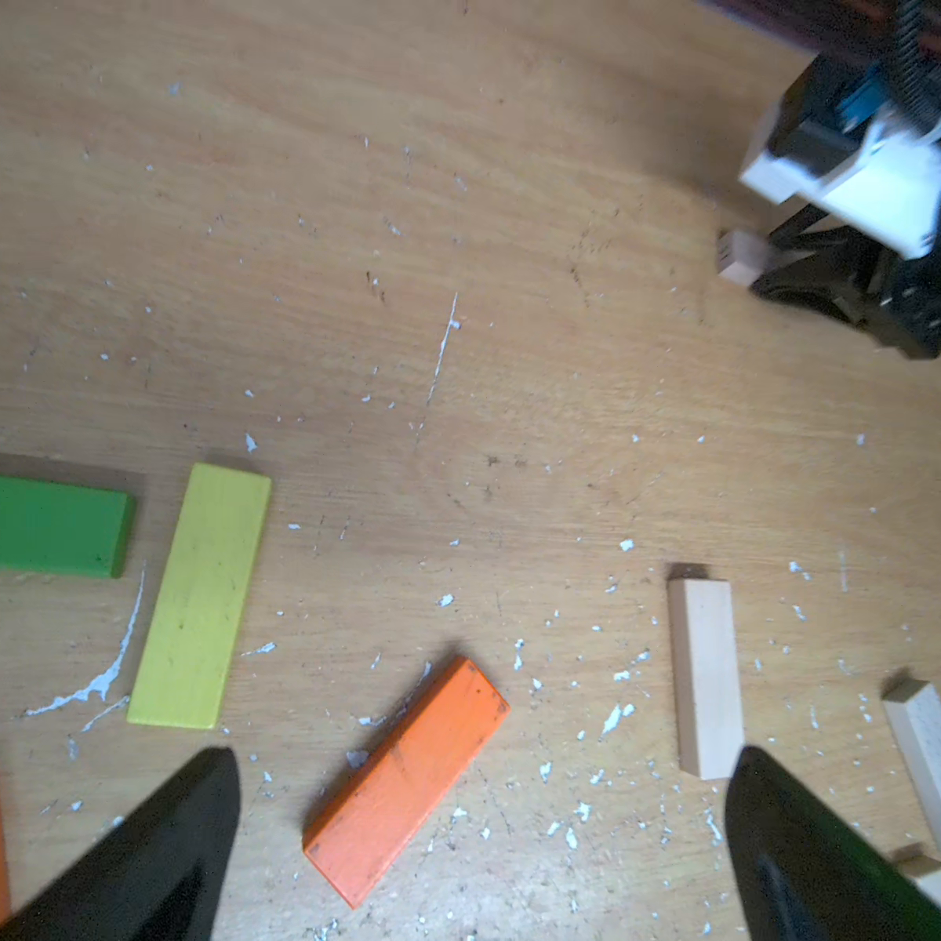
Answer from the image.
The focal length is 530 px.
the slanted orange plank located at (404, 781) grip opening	3.4 cm
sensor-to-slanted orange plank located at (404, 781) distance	20.9 cm
